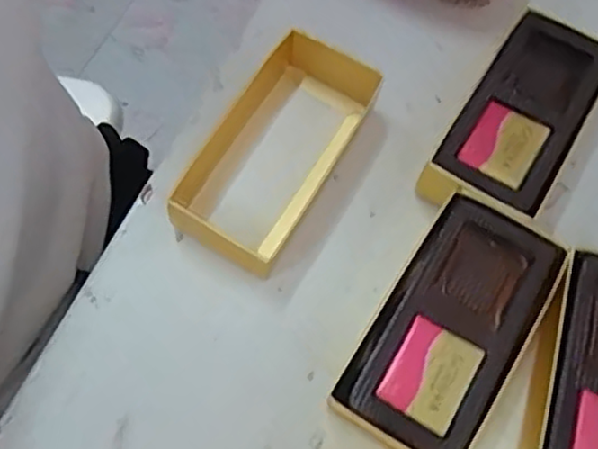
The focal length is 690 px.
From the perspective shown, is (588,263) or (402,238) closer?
(588,263)

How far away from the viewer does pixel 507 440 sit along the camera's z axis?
30.3 cm

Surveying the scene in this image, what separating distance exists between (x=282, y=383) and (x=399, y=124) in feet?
0.490

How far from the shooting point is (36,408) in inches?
11.83

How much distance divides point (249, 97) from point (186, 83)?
0.902 meters

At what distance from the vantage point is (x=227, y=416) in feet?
0.998

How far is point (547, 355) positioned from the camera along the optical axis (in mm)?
301

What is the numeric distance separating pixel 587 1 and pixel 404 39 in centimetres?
11.8

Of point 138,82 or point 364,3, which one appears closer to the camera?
point 364,3

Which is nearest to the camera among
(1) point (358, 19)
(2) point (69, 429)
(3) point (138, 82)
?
(2) point (69, 429)

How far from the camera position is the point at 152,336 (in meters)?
0.314

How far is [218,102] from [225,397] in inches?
6.04

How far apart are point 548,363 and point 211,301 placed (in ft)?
0.495

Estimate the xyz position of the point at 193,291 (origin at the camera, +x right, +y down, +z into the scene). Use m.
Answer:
(-0.050, 0.031, 0.323)

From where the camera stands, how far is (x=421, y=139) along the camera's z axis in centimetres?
36.2

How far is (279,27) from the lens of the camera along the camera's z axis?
1.305 ft

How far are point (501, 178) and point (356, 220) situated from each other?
2.82 inches

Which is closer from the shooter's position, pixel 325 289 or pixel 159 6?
pixel 325 289

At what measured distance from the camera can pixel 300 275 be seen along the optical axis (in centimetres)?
33.3

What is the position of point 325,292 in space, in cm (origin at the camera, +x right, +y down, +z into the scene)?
(1.3, 3.3, 33.1)

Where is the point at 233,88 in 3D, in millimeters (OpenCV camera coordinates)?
(-36, -73, 370)

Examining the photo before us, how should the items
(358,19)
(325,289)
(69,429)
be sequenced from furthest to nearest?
(358,19) > (325,289) > (69,429)

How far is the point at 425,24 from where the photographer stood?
0.393 metres
